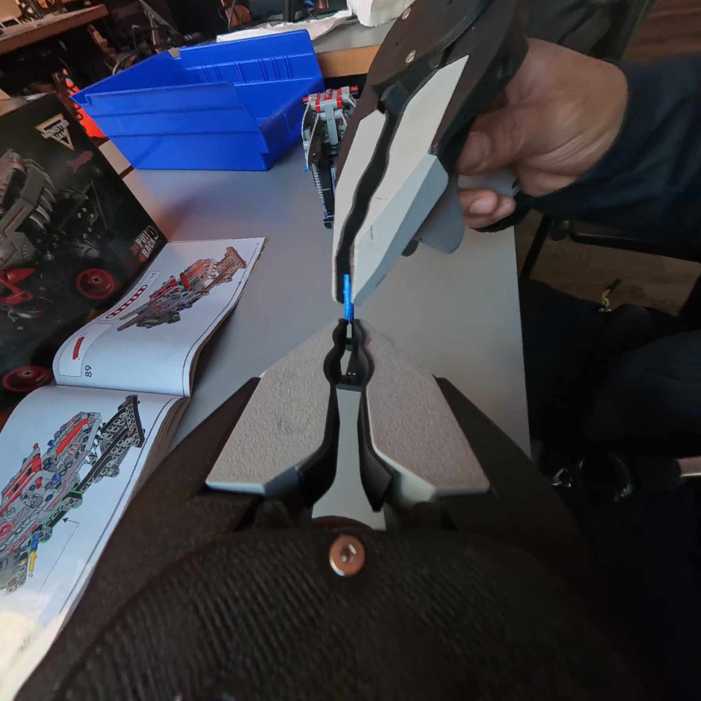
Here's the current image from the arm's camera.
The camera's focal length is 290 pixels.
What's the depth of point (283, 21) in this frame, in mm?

658 millimetres.

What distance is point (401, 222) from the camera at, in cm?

12.0 centimetres.

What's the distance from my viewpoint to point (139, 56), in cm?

248.9 centimetres.

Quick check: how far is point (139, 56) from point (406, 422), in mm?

3918 millimetres.

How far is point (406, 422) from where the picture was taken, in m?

0.079 metres.

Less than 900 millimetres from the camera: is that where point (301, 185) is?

Yes.

